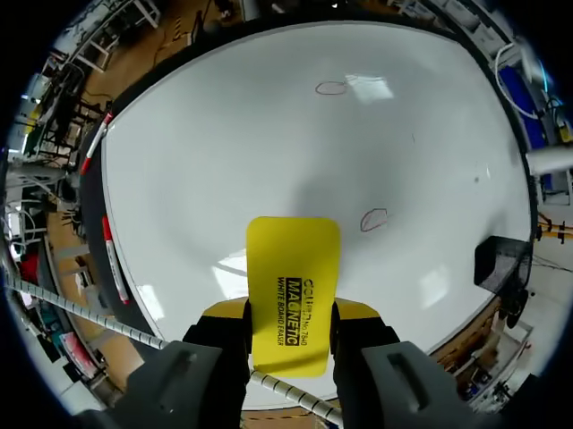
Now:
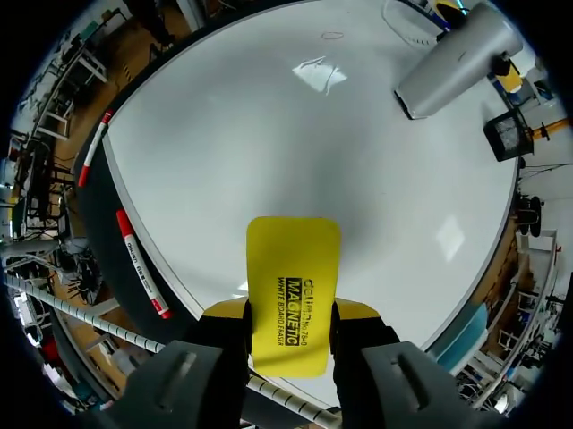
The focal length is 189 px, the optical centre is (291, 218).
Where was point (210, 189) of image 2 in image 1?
[159, 241]
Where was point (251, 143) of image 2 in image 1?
[190, 218]
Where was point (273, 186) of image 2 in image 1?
[197, 261]
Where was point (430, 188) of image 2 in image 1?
hidden
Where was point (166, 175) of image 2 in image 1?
[134, 212]
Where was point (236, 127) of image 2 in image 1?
[184, 196]
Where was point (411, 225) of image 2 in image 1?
hidden
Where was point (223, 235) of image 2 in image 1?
[162, 276]
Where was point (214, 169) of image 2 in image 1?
[163, 227]
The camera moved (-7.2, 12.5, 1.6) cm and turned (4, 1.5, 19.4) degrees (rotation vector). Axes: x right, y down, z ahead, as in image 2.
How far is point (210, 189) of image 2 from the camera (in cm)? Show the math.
In image 1: (159, 241)
Lens distortion: too large to triangulate
Depth ≈ 17.0 cm
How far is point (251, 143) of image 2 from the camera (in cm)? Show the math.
In image 1: (190, 218)
Lens distortion: too large to triangulate
Depth ≈ 17.2 cm
